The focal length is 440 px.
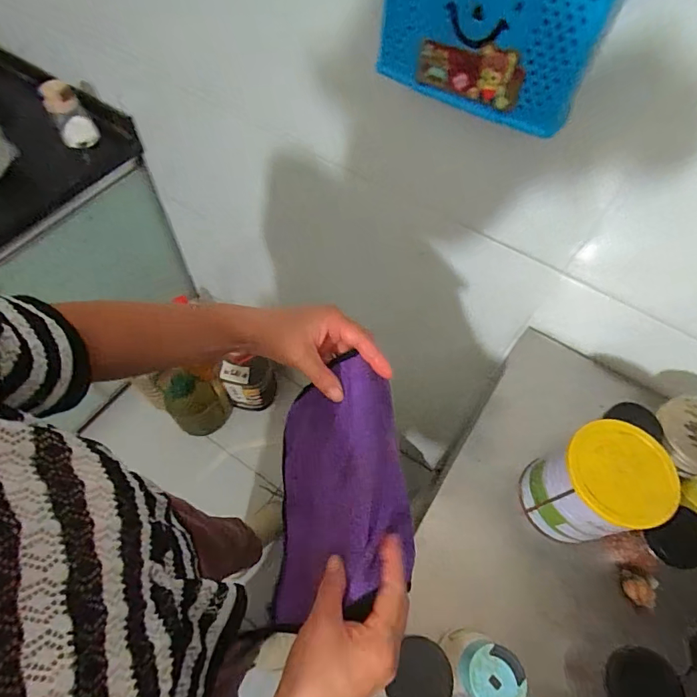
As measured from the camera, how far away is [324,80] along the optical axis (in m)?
0.557

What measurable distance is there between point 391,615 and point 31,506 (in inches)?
9.22

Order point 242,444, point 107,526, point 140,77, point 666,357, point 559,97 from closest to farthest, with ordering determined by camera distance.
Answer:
point 107,526 < point 559,97 < point 666,357 < point 140,77 < point 242,444

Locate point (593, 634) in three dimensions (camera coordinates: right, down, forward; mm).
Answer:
(267, 312, 477)

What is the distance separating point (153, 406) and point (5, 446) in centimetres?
105.1

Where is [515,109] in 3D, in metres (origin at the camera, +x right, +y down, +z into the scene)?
(0.147, -0.211, 0.385)

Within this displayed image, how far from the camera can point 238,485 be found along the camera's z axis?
1212 millimetres

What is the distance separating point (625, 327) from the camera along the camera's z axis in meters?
0.566

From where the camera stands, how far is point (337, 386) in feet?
1.269

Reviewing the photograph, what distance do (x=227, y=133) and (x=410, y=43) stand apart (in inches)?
19.49

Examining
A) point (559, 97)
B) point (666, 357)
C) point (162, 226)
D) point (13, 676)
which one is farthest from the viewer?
point (162, 226)

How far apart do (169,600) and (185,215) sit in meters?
0.898

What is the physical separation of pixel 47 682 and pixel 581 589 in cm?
51.9

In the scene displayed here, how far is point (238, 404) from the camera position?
4.141 ft

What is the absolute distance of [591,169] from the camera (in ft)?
1.561

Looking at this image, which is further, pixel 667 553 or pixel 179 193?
pixel 179 193

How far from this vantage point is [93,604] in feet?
0.794

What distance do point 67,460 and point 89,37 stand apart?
0.805 m

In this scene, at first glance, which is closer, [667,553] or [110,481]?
[110,481]

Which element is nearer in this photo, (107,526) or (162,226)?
(107,526)

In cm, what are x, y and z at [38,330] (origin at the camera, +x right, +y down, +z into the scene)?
(-23.1, -1.4, 32.5)

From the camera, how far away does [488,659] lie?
0.361m

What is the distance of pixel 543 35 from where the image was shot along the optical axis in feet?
1.100
